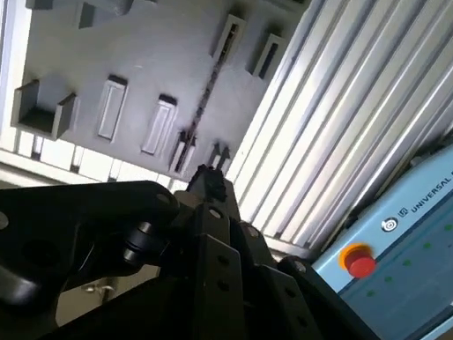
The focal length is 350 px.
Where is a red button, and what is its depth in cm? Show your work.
Position in the image: (360, 263)
Edge pixels: (352, 251), (368, 275)
Size in pixels = √((368 - 352)² + (275 - 251)²) = 29 px
Physical size ≈ 3.1 cm
Depth = focal length · physical size / size in pixels = 350 · 3.1 / 29 = 37.4 cm
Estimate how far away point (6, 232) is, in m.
0.070
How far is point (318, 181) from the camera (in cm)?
37.4
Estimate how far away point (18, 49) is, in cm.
29.9
